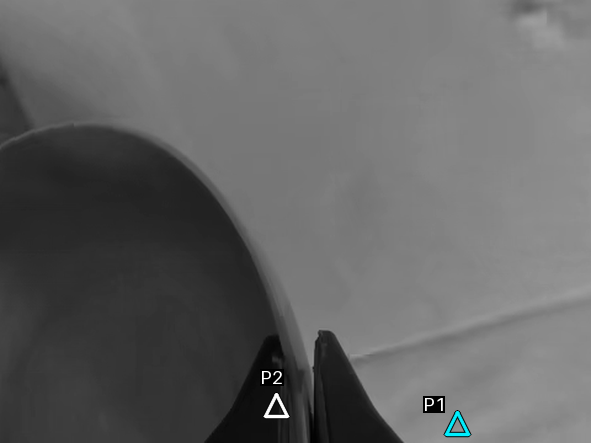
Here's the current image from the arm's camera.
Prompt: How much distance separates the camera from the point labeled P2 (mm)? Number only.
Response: 64

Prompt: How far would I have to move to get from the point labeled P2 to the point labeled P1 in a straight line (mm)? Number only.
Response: 198

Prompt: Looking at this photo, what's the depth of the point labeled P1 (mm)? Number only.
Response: 218

